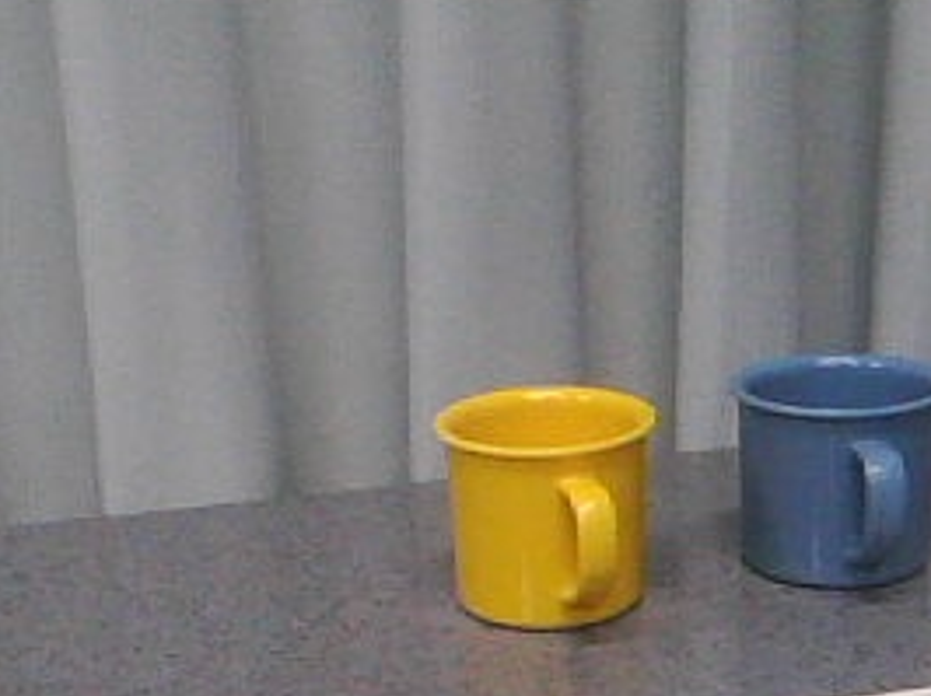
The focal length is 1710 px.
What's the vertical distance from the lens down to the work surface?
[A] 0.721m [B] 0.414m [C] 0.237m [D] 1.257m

[C] 0.237m

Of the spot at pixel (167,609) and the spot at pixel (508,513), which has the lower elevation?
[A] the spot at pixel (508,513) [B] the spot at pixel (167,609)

[B] the spot at pixel (167,609)

